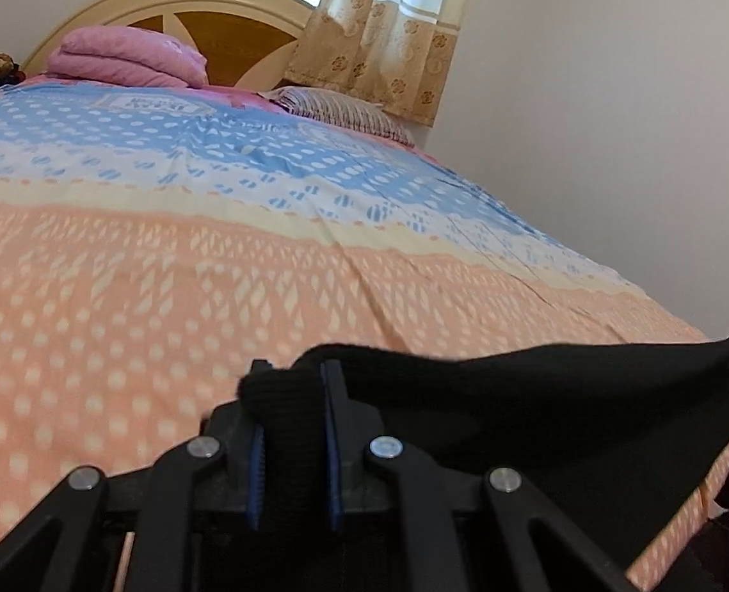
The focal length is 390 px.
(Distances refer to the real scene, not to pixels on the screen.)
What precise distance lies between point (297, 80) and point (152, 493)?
71.88 inches

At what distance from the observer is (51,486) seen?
0.342 ft

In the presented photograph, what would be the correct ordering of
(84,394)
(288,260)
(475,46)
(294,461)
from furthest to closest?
1. (475,46)
2. (288,260)
3. (84,394)
4. (294,461)

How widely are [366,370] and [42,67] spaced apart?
1.860 metres

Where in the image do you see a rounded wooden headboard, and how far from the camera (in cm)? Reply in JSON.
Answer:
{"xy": [217, 21], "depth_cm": 128.7}

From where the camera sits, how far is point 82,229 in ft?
0.849

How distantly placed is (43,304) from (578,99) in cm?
215.0

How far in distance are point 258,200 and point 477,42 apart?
2075 millimetres

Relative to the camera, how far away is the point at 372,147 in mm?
1186

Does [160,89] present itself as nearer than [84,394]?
No

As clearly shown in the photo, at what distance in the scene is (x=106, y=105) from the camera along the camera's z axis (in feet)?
2.188

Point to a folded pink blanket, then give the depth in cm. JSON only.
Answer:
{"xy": [127, 56], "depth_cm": 93.7}

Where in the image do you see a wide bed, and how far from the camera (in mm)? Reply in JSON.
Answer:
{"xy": [63, 296], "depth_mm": 194}

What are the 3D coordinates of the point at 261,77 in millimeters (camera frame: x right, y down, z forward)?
(-431, -984, 1516)

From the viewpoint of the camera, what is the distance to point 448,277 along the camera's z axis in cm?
44.0

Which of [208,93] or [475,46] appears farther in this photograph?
[475,46]

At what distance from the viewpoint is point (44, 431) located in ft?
0.396

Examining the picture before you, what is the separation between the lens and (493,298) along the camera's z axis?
433 millimetres

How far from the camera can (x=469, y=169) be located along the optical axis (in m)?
2.263

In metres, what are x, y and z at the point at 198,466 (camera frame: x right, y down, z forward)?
(-0.031, 0.034, 0.067)
